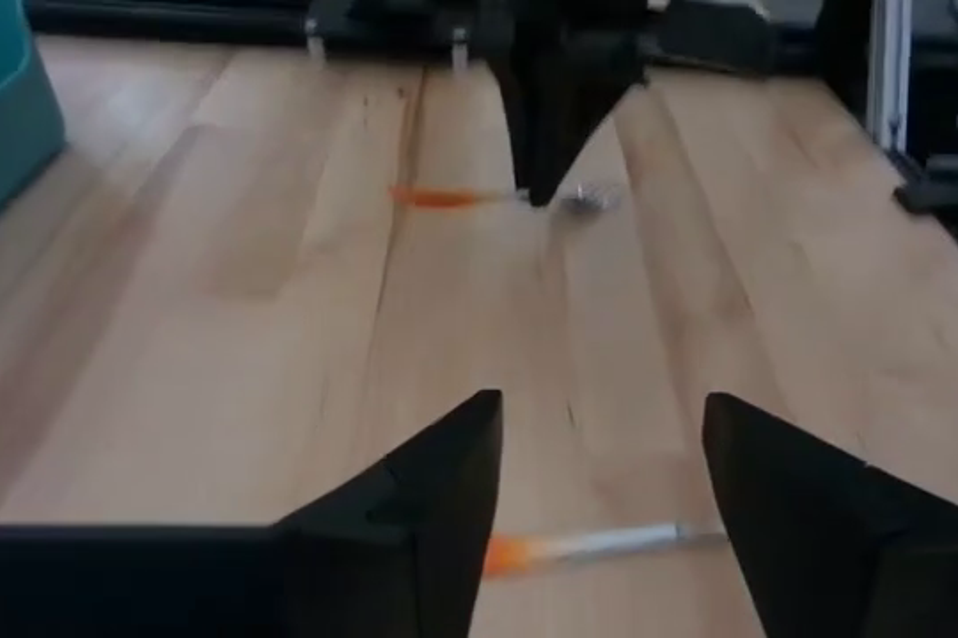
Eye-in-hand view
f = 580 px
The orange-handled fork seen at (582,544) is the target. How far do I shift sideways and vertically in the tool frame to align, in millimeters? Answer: Left: 3 mm / down: 84 mm.
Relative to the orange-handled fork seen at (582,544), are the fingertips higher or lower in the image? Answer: Higher.
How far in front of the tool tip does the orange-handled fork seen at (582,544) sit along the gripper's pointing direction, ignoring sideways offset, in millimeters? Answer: ~65 mm.
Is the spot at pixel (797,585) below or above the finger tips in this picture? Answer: Below.
